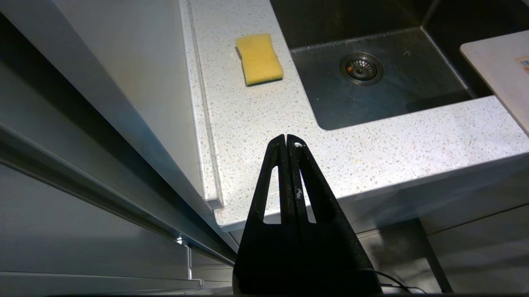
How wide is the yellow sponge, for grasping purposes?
About 56 millimetres.
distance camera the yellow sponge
I'd say 422 millimetres.
